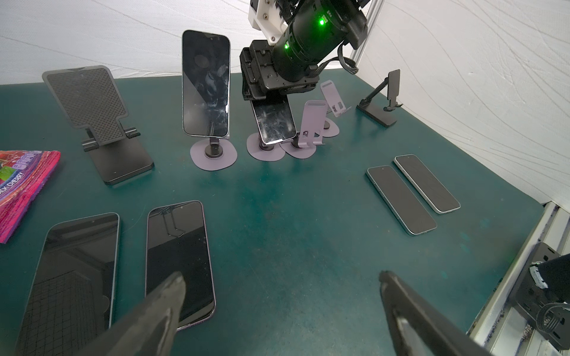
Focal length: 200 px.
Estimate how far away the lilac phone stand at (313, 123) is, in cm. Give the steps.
True size: about 12.1 cm
Endpoints: (293, 156), (326, 103)
Size in the image = sqrt((326 - 293)^2 + (156 - 103)^2) = 62 px
Distance from the camera = focal length * true size / size in the image = 200 * 12.1 / 62 = 39.0 cm
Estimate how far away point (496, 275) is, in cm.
33.7
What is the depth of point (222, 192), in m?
0.336
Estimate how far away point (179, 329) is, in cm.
21.3
